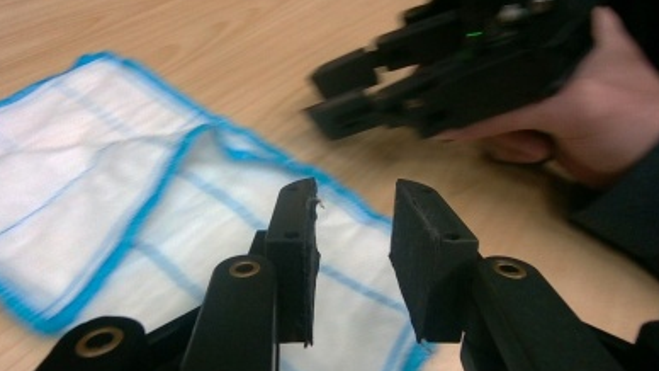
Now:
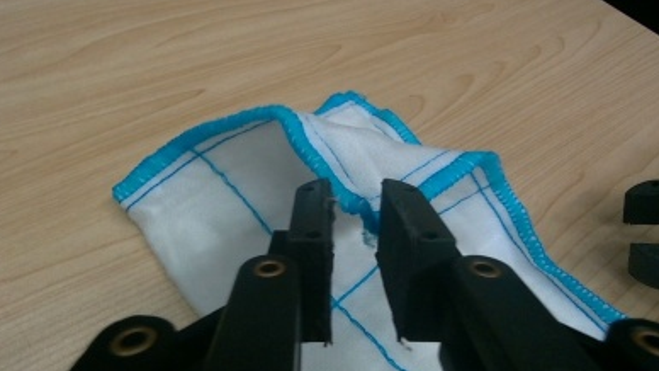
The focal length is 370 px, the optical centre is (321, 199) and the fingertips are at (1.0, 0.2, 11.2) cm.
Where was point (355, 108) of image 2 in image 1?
[101, 64]
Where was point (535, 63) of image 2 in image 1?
[287, 5]
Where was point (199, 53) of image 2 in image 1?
out of view
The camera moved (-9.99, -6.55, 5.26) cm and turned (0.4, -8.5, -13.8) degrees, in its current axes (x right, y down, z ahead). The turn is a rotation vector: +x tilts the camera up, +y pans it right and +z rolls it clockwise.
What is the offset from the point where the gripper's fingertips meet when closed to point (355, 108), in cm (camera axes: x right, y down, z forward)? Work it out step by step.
Same point in image 1: (101, 64)
Lens distortion: small
With the camera's turn undone = (101, 64) rotated by (-0.4, 8.5, 13.8) degrees = (204, 37)
Disparity in x = 204 − 355 = -151 px
Pixels from centre = 204 − 321 = -117 px
Depth = (focal length × move right − pixels from centre × move ahead) / disparity = (370 × (-9.99) − (-117) × 5.26) / (-151) = (-3696.3 − (-615.42)) / (-151) = -3080.88 / (-151) = 20.4 cm
Right of the camera = (x − centre x) × depth / focal length = (355 − 321) × 20.4 / 370 = 1.9 cm
Down from the camera = (y − centre y) × depth / focal length = (108 − 199) × 20.4 / 370 = -5.0 cm
From the fingertips = (right, down, depth) − fingertips = (1.9, -5.0, 20.4) − (1.0, 0.2, 11.2) = (0.9, -5.2, 9.2) cm
Is that point where the fingertips would close? no
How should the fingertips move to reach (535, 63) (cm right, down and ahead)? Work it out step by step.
Same point in image 1: (287, 5)
Lens distortion: small
With the camera's turn undone = (287, 5) rotated by (-0.4, 8.5, 13.8) degrees = (389, 11)
Disparity in x = 389 − 535 = -146 px
Pixels from centre = 389 − 321 = 68 px
Depth = (focal length × move right − pixels from centre × move ahead) / disparity = (370 × (-9.99) − 68 × 5.26) / (-146) = (-3696.3 − 357.68) / (-146) = -4053.98 / (-146) = 27.8 cm
Right of the camera ≈ 16.3 cm
Down from the camera ≈ -10.3 cm
From the fingertips = (right, down, depth) − fingertips = (16.3, -10.3, 27.8) − (1.0, 0.2, 11.2) = (15.3, -10.5, 16.6) cm
Is that point where the fingertips would close? no
